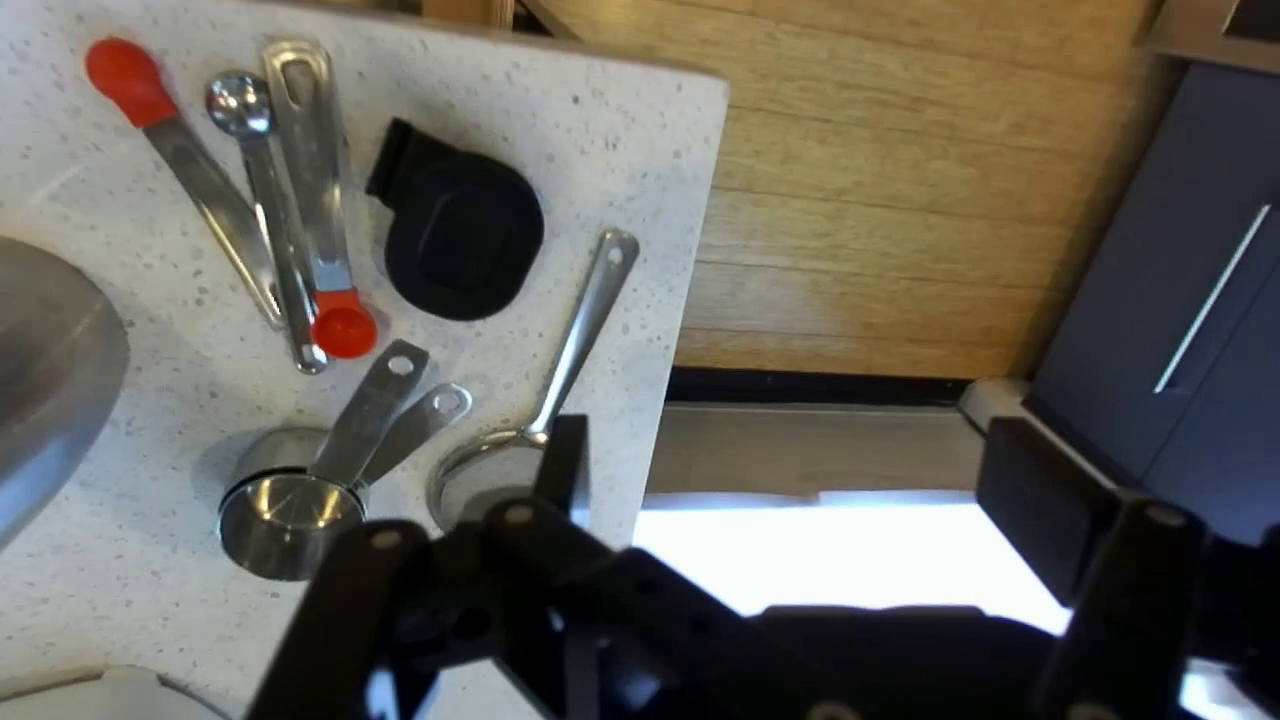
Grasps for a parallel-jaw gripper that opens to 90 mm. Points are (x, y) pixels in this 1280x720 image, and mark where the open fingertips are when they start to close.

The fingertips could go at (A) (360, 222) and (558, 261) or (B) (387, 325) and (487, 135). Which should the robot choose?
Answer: A

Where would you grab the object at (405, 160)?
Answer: [[330, 173], [558, 265]]

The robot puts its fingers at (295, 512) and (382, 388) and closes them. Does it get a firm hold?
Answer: No

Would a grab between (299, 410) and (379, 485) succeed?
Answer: Yes

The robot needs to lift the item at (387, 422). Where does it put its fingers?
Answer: [[297, 401], [408, 471]]

